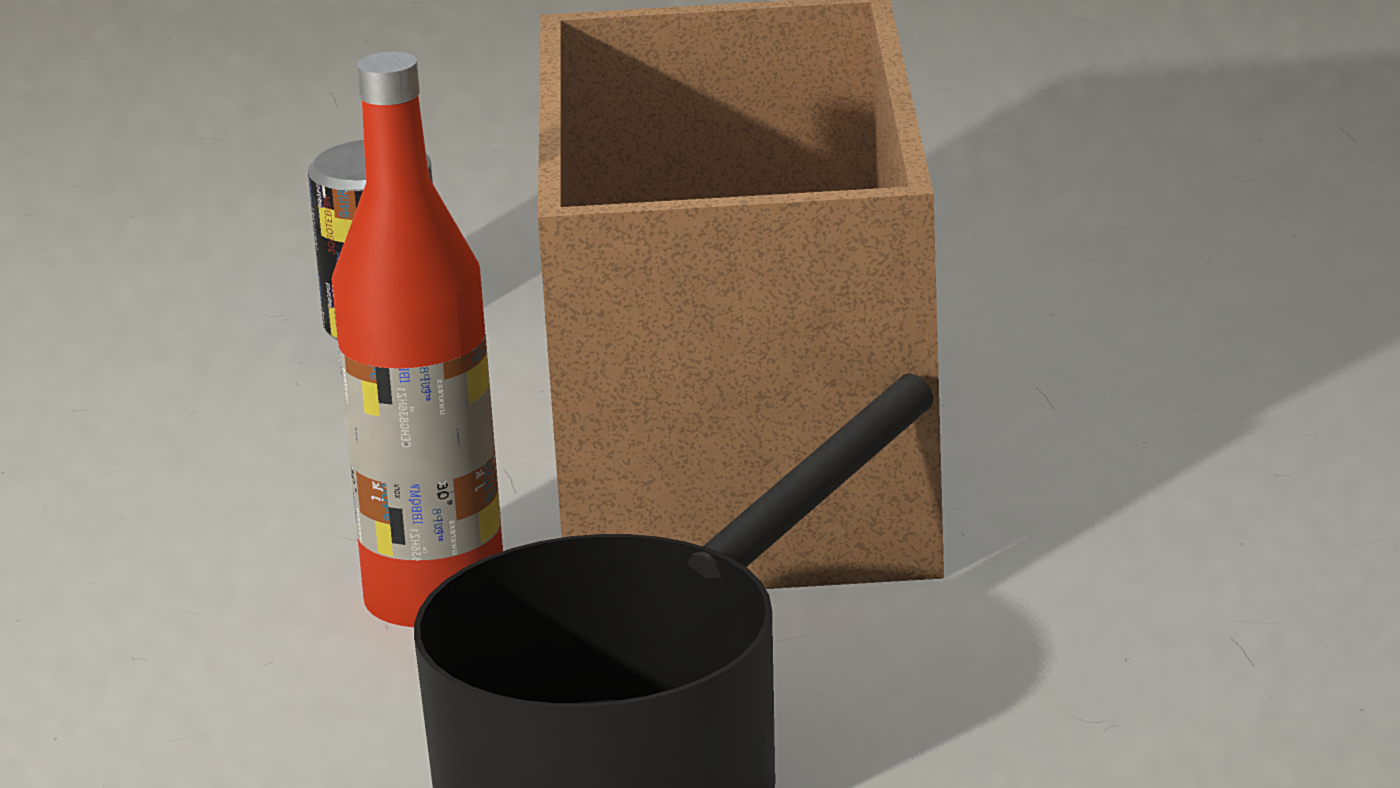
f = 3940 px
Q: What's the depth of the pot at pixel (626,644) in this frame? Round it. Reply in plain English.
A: Roughly 2.0 m from the viewpoint.
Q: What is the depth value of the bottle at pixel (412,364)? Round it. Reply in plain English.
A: About 2.0 m from the camera.
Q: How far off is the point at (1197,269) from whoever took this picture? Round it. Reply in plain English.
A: I'd estimate 2.4 m.
